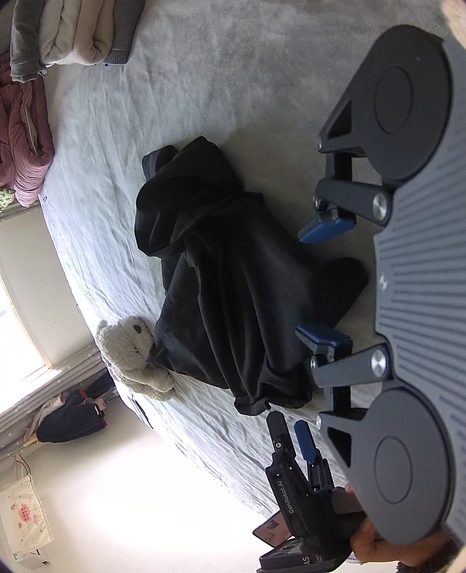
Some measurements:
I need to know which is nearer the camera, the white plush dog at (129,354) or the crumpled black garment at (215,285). crumpled black garment
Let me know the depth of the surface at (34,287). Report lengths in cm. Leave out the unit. 189.4
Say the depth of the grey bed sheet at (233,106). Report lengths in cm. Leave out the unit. 18.4
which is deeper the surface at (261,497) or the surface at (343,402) surface at (261,497)
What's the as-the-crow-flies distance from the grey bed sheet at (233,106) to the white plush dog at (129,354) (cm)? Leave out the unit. 51.4
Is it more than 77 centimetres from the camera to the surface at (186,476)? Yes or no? yes
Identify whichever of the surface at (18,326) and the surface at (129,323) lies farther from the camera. surface at (18,326)
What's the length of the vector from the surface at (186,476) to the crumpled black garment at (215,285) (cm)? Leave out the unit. 208.2
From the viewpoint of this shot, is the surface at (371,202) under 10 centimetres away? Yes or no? yes
